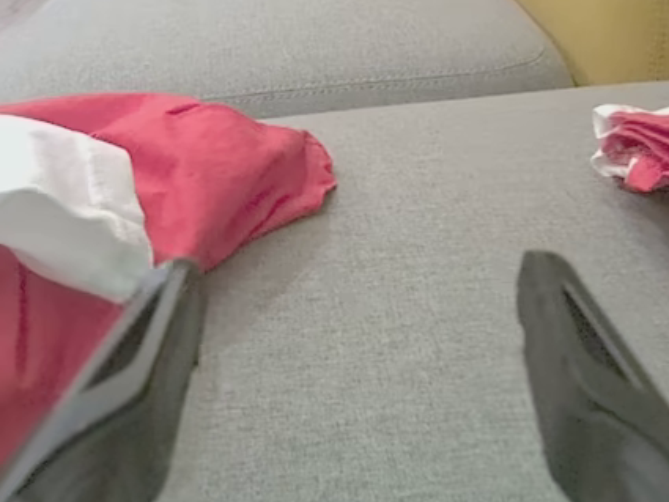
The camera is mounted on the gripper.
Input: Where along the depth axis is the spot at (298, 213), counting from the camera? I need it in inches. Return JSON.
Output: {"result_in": 13}
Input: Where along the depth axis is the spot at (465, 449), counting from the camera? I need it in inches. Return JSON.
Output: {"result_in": 9}
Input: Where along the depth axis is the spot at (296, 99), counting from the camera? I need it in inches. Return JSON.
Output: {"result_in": 24}
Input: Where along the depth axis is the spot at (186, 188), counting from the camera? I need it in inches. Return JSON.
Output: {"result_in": 11}
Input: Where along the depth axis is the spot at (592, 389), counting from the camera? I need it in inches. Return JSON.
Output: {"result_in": 3}
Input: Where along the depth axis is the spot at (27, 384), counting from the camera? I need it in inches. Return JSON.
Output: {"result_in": 9}
